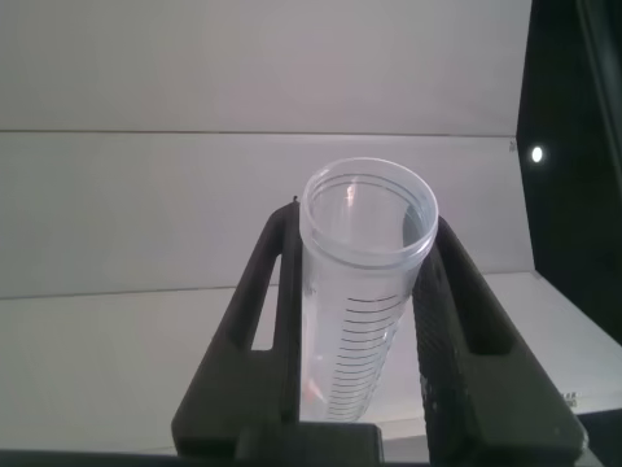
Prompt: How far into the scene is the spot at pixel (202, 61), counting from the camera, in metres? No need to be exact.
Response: Looks like 1.04 m.

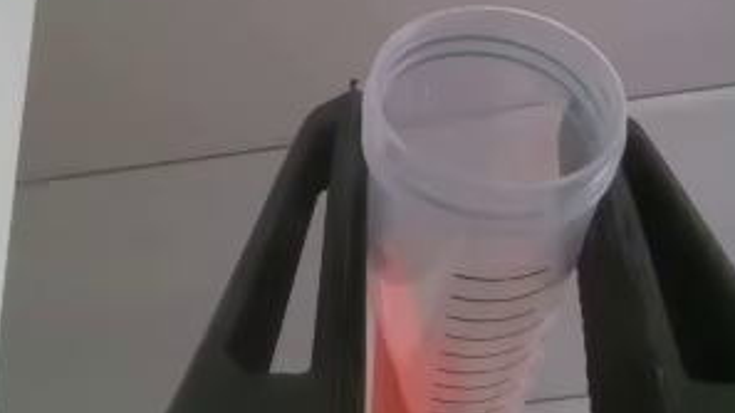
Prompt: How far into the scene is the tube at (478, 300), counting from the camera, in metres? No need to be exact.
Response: Looks like 0.11 m.

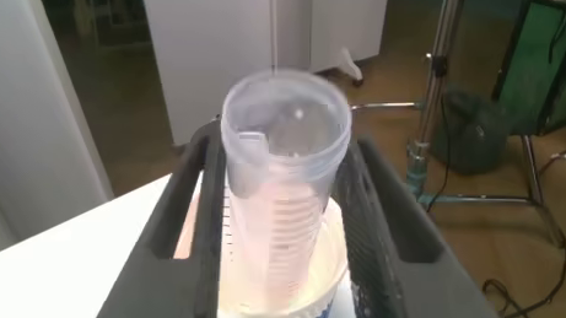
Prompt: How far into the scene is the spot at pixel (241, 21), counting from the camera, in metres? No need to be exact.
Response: Looks like 1.26 m.

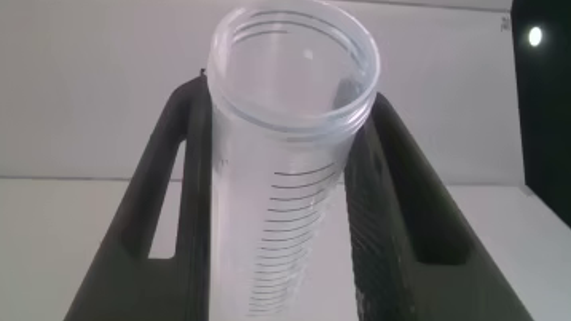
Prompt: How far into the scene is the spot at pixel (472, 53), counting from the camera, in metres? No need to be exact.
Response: Looks like 1.23 m.

